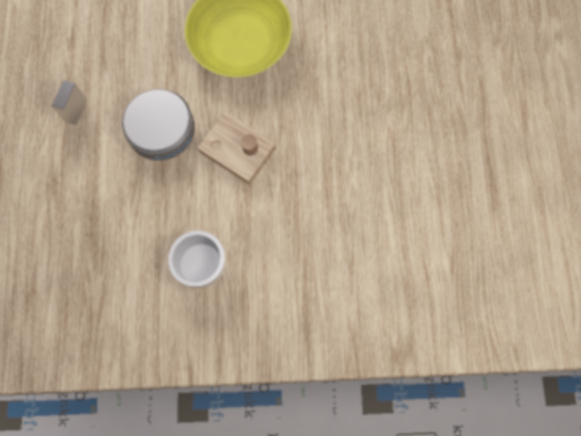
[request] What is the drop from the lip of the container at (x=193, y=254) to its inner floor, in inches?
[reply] 1.5 inches
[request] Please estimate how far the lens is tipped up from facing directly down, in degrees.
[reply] 14 degrees
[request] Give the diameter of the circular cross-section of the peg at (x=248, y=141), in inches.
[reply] 0.7 inches
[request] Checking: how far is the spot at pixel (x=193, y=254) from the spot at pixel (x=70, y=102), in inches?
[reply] 9.3 inches
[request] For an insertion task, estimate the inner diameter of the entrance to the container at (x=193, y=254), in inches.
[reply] 2.1 inches
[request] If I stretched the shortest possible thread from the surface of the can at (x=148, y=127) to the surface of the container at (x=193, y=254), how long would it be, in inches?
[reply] 4.2 inches
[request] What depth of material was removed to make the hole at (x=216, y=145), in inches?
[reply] 0.2 inches
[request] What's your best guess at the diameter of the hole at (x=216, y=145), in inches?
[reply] 0.5 inches
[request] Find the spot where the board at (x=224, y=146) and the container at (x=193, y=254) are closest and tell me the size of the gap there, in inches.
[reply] 3.2 inches
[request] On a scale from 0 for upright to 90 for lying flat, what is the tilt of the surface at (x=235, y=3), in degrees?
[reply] 47 degrees
